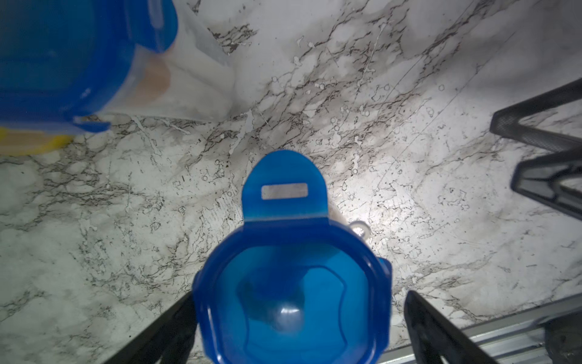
The point at (386, 131) has a depth from the camera of 20.4 cm.
The camera is separated from the point at (437, 333) by 6.7 cm.
The point at (66, 341) is at a depth of 26.5 cm.
In this image, the depth of the point at (84, 229) is roughly 22.9 cm.
The camera is separated from the point at (434, 73) by 19.2 cm.
